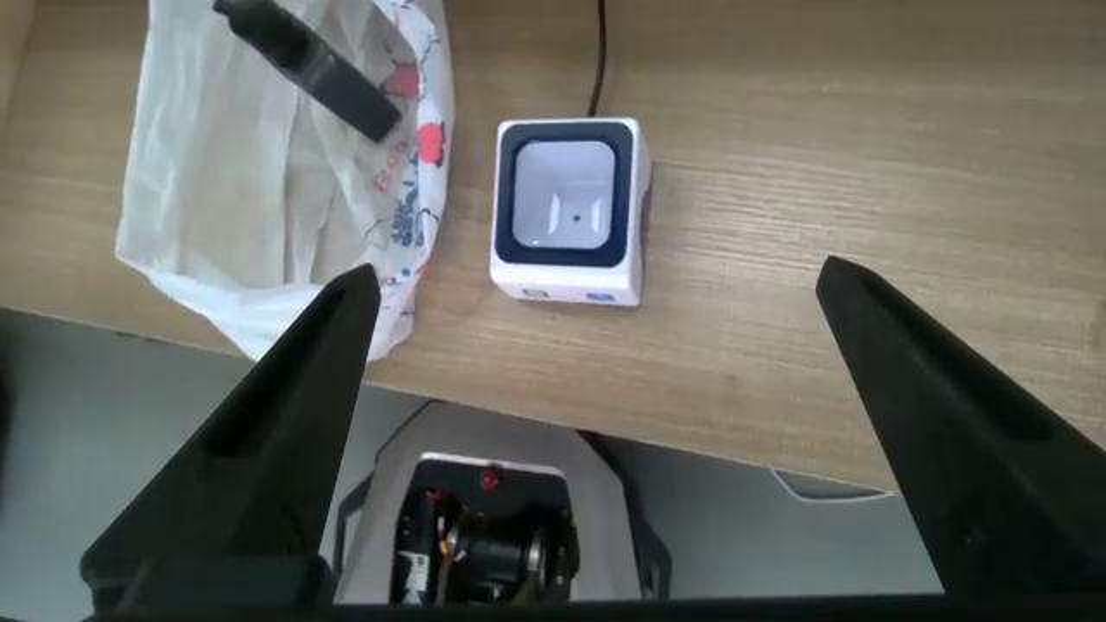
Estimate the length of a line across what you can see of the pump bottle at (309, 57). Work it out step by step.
True size ≈ 3.5 cm
Opposite edges: (290, 81), (323, 41)
Size in the image = √((323 - 290)² + (81 - 41)²) = 52 px
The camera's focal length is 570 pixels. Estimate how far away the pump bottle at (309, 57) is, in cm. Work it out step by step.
Distance = focal length × true size / size in the image = 570 × 3.5 / 52 = 38.4 cm
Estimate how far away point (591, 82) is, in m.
0.427
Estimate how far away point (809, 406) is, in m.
0.358
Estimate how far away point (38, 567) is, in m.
1.339
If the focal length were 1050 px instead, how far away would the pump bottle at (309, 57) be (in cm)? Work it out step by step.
Distance = focal length × true size / size in the image = 1050 × 3.5 / 52 = 70.7 cm
